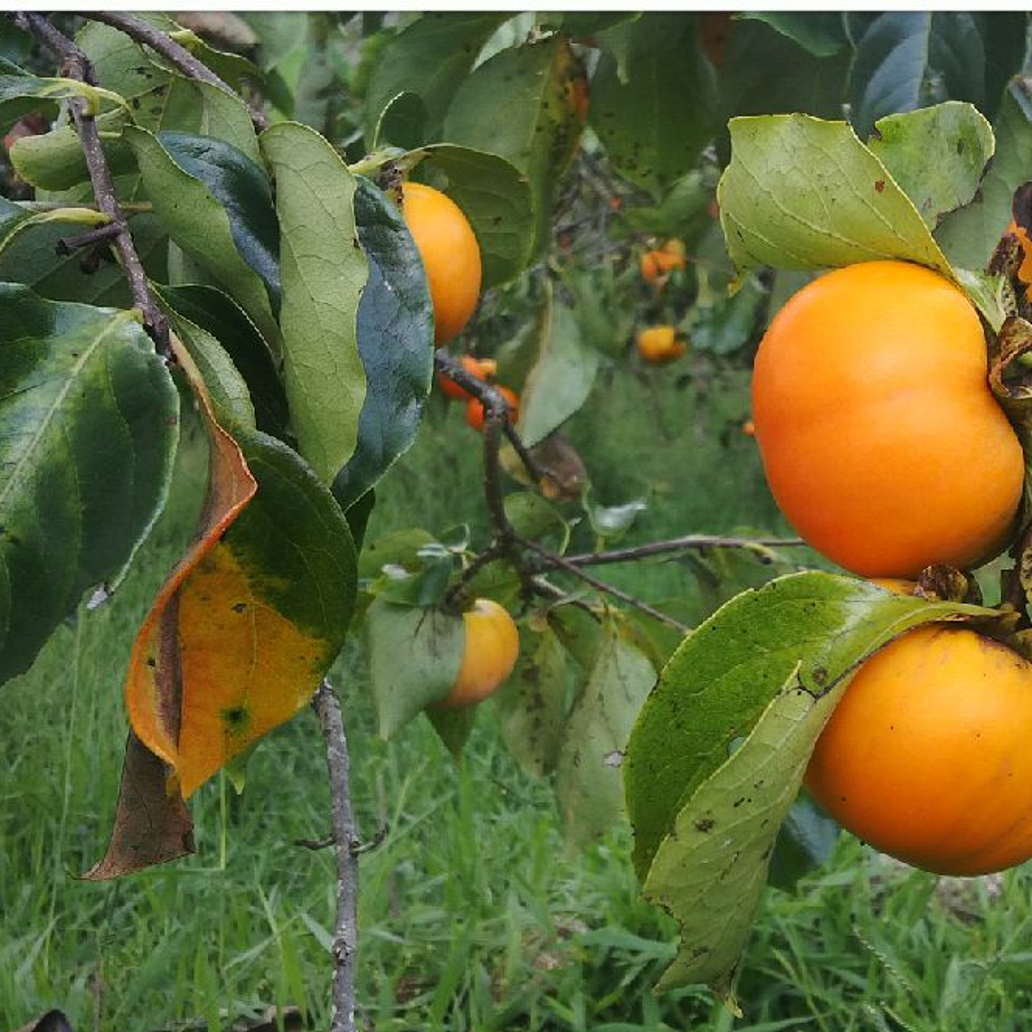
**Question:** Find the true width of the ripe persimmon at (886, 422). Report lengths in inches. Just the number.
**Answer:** 2.8

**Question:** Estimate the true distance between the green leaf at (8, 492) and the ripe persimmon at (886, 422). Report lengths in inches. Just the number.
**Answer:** 8.0

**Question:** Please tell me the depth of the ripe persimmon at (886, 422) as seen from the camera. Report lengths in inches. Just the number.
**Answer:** 22.5

